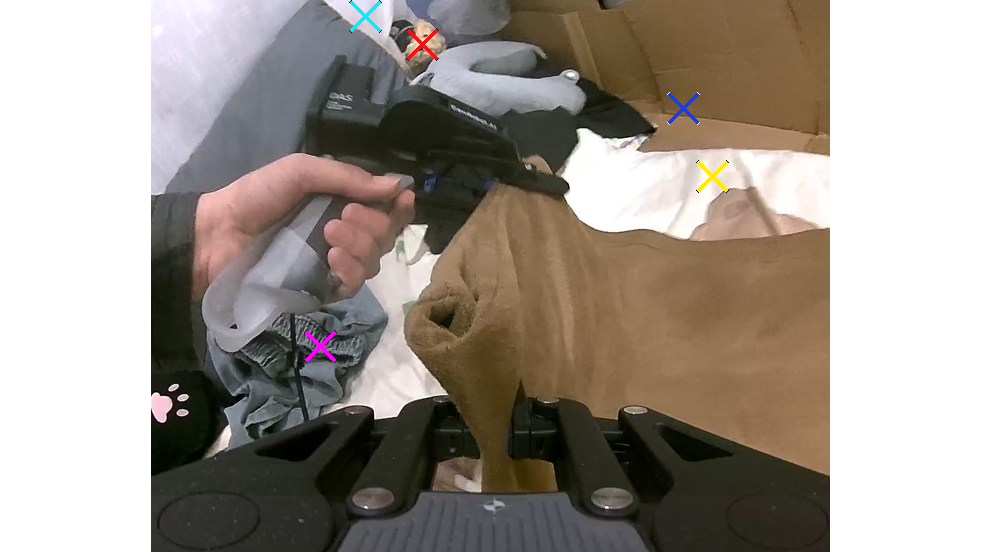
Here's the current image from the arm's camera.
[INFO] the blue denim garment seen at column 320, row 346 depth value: 48.6 cm
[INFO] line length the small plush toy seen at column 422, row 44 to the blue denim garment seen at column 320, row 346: 60.6 cm
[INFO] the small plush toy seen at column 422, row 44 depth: 71.2 cm
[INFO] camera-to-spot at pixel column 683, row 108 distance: 60.8 cm
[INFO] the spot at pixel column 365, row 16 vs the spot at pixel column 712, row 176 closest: The spot at pixel column 712, row 176
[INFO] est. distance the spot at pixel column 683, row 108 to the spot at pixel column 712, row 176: 25.7 cm
